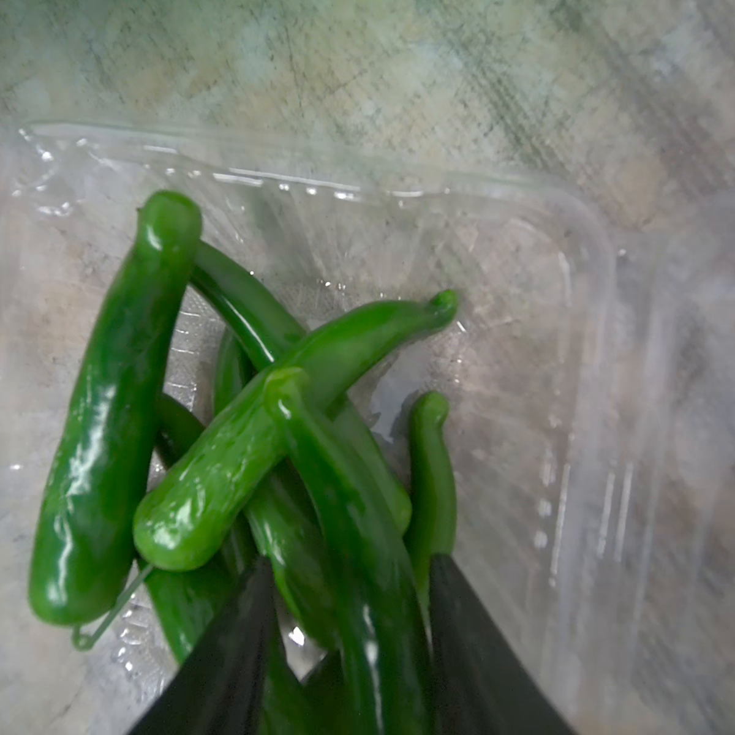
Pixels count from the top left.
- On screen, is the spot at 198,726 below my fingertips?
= yes
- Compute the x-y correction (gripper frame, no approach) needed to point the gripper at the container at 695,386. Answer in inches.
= right by 4.3, up by 0.8
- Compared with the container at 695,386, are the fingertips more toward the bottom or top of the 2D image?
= bottom
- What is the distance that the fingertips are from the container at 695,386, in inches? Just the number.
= 4.8
